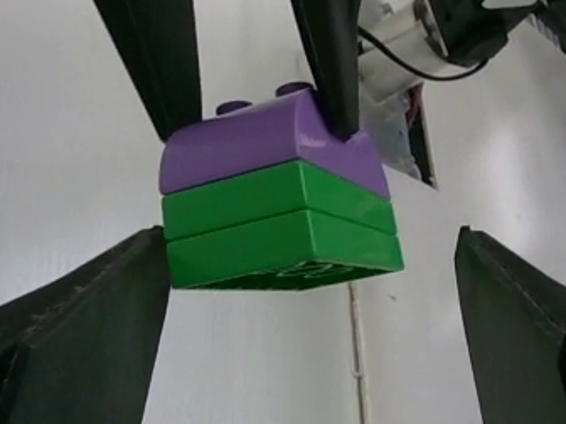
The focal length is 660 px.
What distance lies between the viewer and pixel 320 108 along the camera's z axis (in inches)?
5.65

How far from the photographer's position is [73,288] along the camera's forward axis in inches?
4.38

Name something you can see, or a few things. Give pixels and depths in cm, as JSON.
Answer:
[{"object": "purple brick", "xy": [270, 147], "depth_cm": 13.0}, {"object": "green bricks", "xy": [280, 229], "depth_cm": 12.7}]

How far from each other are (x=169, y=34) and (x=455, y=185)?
0.54m

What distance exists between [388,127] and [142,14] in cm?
48.3

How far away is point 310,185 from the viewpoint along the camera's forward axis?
12.9cm

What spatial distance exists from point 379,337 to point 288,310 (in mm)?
86

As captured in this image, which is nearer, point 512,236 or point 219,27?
point 219,27

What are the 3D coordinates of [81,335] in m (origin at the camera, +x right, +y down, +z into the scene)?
(-0.031, 0.019, 0.106)

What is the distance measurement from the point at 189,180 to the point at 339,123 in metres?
0.04

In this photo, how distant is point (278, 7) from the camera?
0.55 m

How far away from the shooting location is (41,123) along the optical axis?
364mm

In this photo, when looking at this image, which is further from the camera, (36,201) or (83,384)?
(36,201)

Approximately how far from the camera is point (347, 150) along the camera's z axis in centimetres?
15.1

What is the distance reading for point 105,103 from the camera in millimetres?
397

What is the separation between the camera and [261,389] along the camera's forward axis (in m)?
0.40

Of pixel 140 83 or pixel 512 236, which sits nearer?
pixel 140 83

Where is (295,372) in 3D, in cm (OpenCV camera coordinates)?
(0.9, 10.1, 42.7)
